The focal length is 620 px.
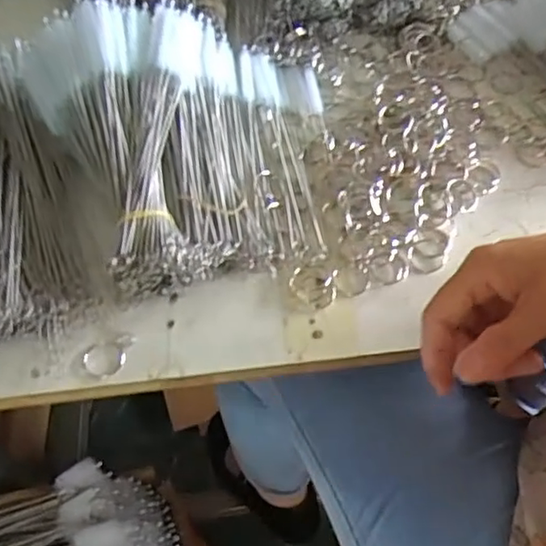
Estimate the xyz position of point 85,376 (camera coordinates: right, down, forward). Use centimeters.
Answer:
(-11.3, 6.3, 37.4)

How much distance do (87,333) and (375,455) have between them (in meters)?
0.20

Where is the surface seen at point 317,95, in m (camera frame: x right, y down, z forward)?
(0.036, -0.140, 0.498)

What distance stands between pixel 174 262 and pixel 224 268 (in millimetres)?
43

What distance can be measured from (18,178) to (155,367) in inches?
6.72

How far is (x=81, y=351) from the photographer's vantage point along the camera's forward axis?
381 mm

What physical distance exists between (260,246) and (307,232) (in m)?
0.04

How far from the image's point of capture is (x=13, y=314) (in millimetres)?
372

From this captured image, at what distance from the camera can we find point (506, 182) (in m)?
0.44

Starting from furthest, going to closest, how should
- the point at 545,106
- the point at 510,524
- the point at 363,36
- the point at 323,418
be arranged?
1. the point at 363,36
2. the point at 545,106
3. the point at 323,418
4. the point at 510,524

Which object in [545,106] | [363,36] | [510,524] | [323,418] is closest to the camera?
[510,524]

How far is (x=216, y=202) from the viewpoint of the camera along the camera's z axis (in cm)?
41.7

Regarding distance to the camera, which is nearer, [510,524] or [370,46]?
[510,524]

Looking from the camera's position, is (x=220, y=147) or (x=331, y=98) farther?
(x=331, y=98)

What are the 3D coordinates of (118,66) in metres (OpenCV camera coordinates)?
(-0.103, -0.138, 0.427)

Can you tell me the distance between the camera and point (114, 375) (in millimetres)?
373

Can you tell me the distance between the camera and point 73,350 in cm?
38.1

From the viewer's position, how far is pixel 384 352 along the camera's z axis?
1.241 feet

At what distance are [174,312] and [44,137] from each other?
6.41 inches

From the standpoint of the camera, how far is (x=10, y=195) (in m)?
0.43

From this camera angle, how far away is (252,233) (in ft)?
1.36

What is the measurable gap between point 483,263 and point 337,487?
0.619ft
